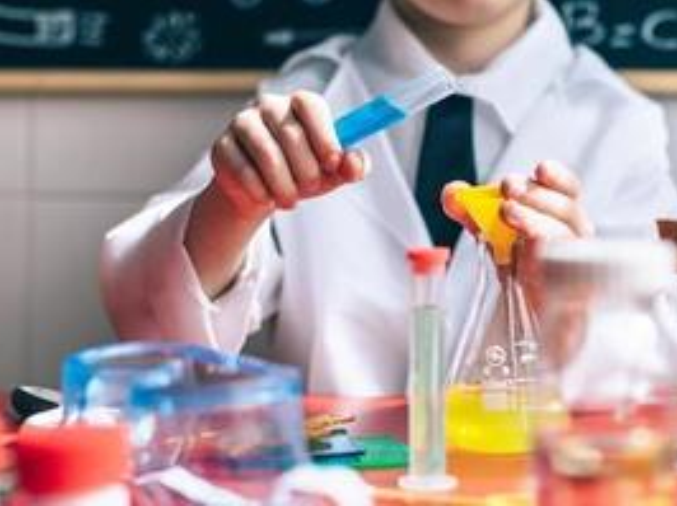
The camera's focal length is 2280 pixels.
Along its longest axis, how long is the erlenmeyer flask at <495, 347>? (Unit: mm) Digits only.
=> 124
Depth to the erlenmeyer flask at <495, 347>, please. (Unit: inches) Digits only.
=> 42.2
